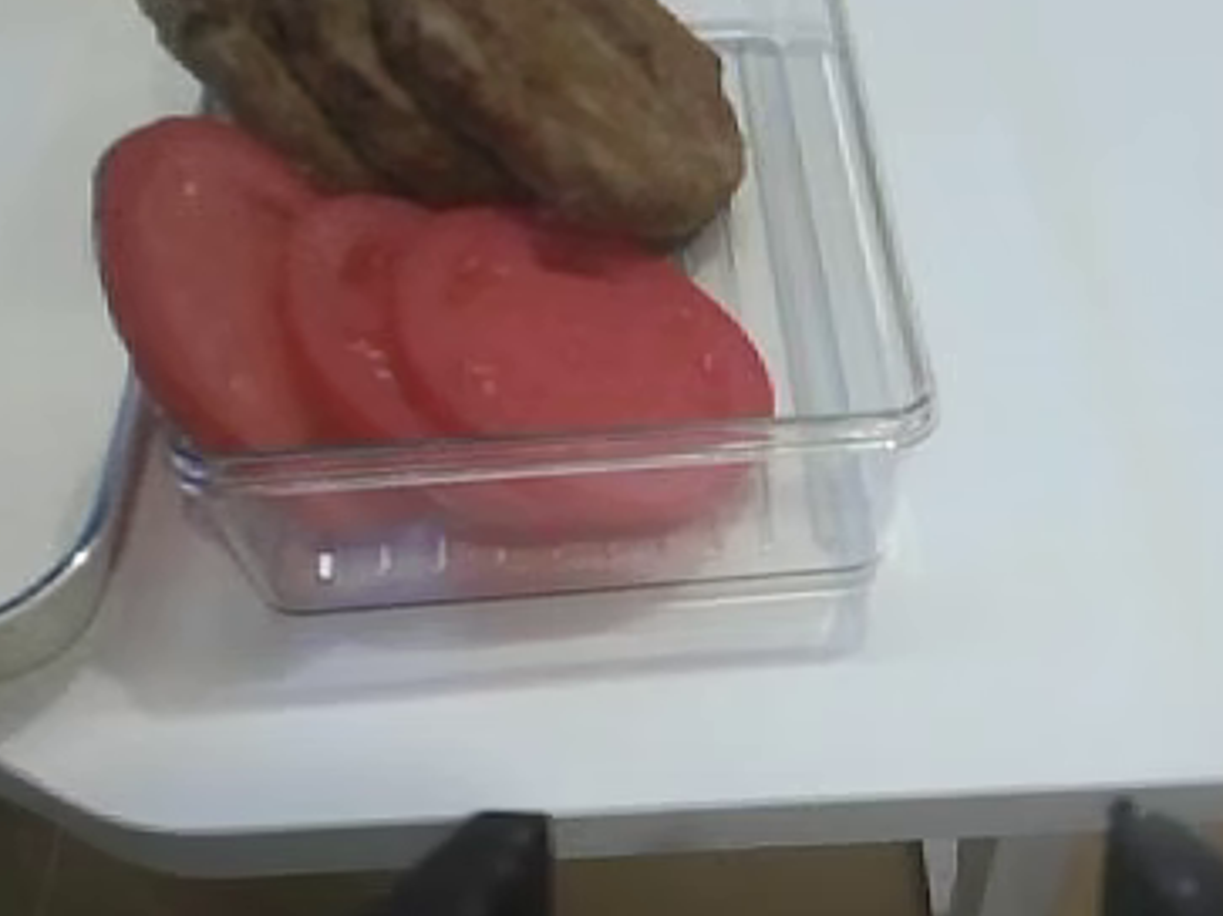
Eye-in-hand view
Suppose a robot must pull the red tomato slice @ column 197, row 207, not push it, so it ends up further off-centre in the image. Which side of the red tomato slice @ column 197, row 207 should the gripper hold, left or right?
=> Left
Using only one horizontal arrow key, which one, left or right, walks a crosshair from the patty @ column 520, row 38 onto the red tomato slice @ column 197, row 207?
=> Left
